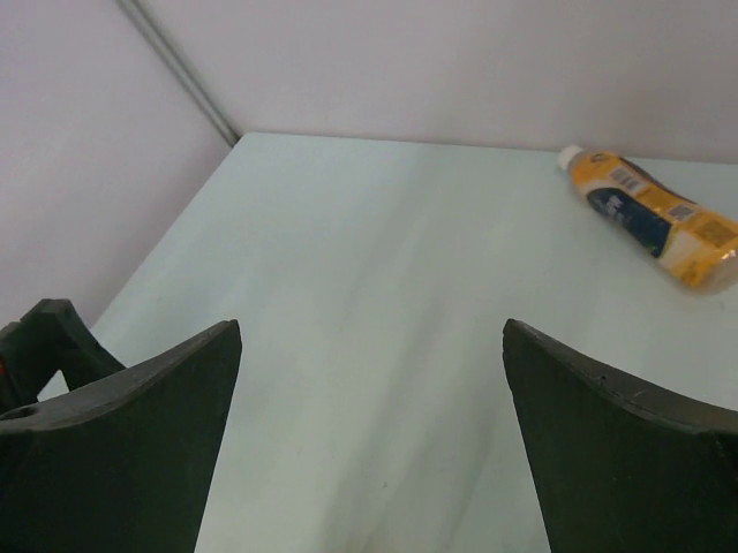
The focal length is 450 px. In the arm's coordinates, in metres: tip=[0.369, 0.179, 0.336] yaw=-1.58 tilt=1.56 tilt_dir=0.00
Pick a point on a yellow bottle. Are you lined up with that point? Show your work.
Yellow bottle: pixel (693, 241)
Where the gripper would land if it went straight down: (509, 515)
Offset right in the image ≈ 0.202 m
Offset up in the image ≈ 0.189 m
Image right, in the arm's axes = (cos(yaw), sin(yaw)) = (cos(-1.58), sin(-1.58)) = (-0.009, -1.000)
Image up, in the arm's axes = (-sin(yaw), cos(yaw)) = (1.000, -0.009)
Move = offset right × image right + offset up × image up = 0.202 × (-0.009, -1.000) + 0.189 × (1.000, -0.009) = (0.187, -0.204) m
Target = tip + move = (0.369, 0.179) + (0.187, -0.204) = (0.556, -0.025) m
Distance to move = √(0.187² + (-0.204)²) = 0.277 m
Lined up (within 0.02 m)? 0.277 ≥ 0.02, so no
